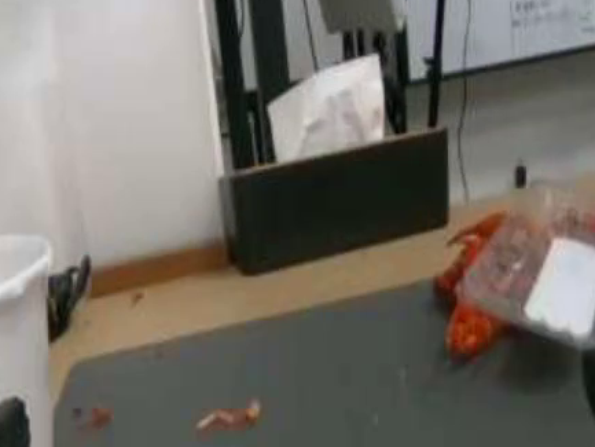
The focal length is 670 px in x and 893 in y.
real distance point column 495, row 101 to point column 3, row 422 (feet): 9.5
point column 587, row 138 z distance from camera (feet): 9.6
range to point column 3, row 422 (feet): 0.3
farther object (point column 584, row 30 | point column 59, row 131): point column 584, row 30
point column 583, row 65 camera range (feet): 9.5
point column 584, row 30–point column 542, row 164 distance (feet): 1.4
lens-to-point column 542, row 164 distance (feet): 9.6
